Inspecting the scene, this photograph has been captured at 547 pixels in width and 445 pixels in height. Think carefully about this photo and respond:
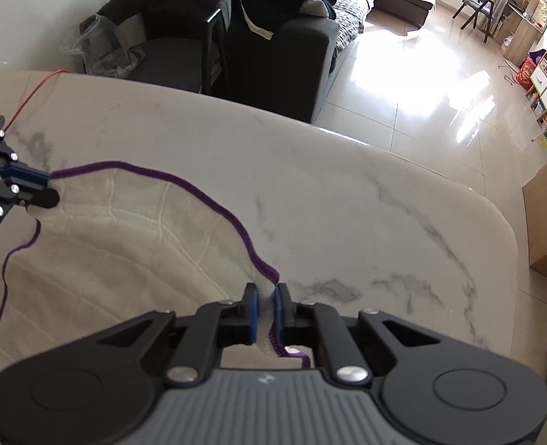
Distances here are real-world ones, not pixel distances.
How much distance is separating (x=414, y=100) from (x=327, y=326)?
67.61 inches

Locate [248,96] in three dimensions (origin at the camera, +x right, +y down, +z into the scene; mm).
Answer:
(-95, -485, 1039)

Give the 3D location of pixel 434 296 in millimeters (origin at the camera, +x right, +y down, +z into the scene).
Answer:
(133, 61, 207)

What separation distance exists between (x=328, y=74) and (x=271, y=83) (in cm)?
24.3

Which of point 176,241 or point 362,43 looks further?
point 362,43

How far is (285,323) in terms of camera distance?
91mm

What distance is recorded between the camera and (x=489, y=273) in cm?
21.7

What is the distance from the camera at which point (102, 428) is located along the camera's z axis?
0.112 ft

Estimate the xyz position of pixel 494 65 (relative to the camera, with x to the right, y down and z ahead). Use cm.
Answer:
(225.8, -159.0, 195.8)

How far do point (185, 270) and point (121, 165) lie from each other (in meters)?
0.13

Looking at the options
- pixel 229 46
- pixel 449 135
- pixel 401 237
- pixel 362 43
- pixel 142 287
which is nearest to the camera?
pixel 142 287

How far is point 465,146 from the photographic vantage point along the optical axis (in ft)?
4.22

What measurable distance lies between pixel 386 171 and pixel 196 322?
0.24 metres

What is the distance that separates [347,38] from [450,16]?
9.680ft

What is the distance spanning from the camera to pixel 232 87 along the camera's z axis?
100.4 centimetres

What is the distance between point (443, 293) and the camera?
208 millimetres

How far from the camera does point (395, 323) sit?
0.08 m

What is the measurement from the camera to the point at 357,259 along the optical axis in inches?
8.63

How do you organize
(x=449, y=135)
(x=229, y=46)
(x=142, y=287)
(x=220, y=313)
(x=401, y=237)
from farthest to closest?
1. (x=449, y=135)
2. (x=229, y=46)
3. (x=401, y=237)
4. (x=142, y=287)
5. (x=220, y=313)

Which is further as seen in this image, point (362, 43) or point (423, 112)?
point (362, 43)

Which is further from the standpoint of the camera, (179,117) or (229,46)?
(229,46)

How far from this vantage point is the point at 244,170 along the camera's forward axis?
250 millimetres

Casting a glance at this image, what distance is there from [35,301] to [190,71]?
2.586ft
